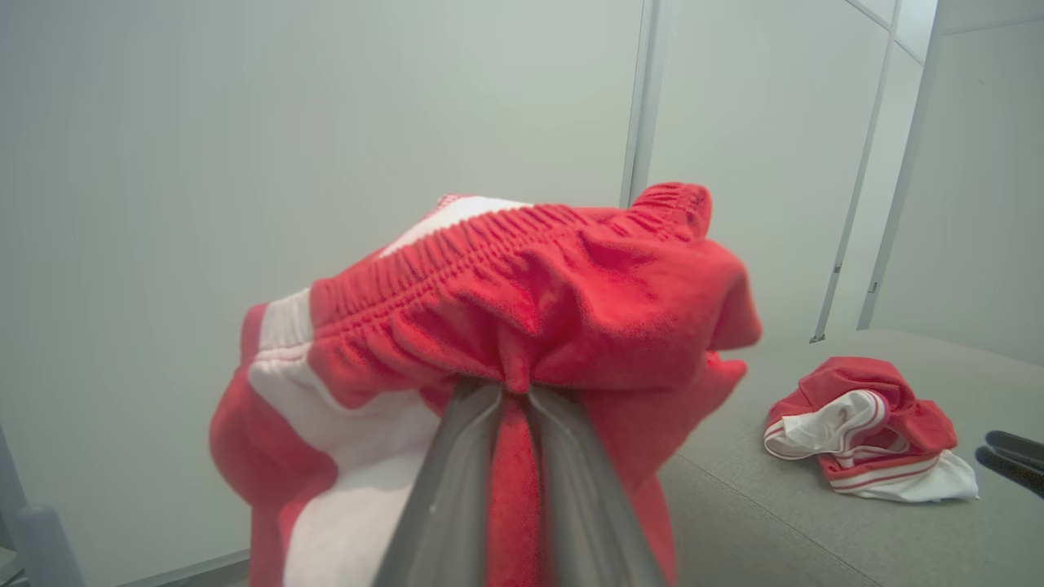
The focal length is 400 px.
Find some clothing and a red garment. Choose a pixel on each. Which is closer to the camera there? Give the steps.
Clothing: pixel (853, 418), depth ~ 40.8 cm
Red garment: pixel (585, 298), depth ~ 7.0 cm
Depths: 7.0 < 40.8
Answer: red garment
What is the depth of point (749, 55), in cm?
88.9
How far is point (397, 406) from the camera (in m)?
0.09
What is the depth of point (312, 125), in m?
0.52
